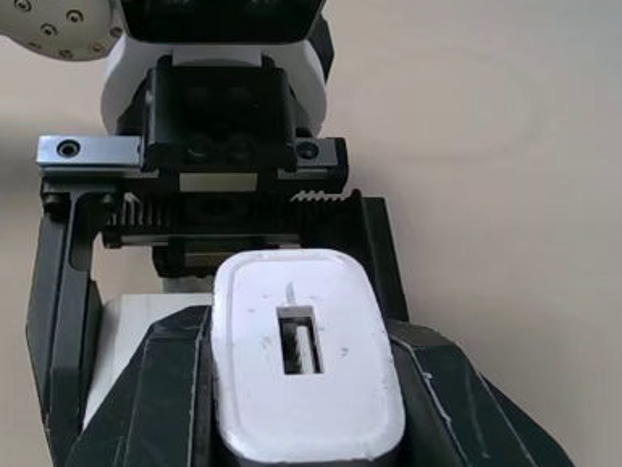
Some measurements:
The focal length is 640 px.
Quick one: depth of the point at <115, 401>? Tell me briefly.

About 68 millimeters from the camera.

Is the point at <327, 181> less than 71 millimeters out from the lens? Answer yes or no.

No

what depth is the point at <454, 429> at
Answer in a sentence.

That's 67 millimeters.

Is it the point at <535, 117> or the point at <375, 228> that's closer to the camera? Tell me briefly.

The point at <375, 228>, by the look of it.

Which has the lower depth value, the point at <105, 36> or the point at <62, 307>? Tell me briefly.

Closer: the point at <62, 307>

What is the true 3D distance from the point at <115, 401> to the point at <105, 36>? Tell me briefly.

Roughly 183 millimeters.

